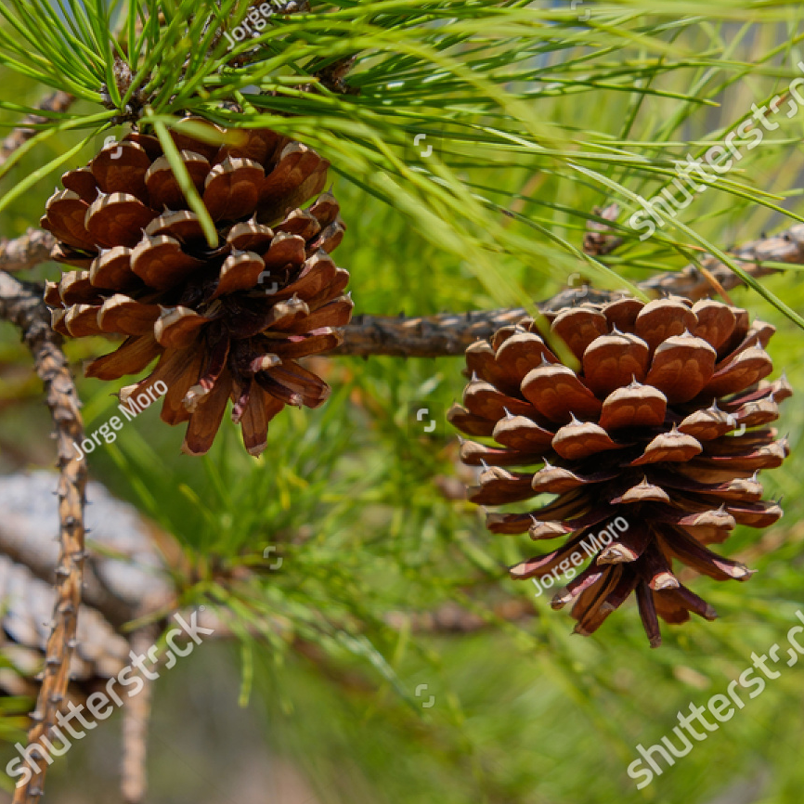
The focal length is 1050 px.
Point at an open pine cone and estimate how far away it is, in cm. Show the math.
Position in the image: (627, 449)
Edges: (577, 630), (674, 299)
Apparent size = √((674 − 577)² + (630 − 299)²) = 345 px
True size ≈ 6.6 cm
Depth = focal length × true size ÷ apparent size = 1050 × 6.6 ÷ 345 = 20.1 cm
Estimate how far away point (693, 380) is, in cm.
19.7
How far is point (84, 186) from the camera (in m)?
0.18
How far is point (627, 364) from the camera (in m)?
0.20
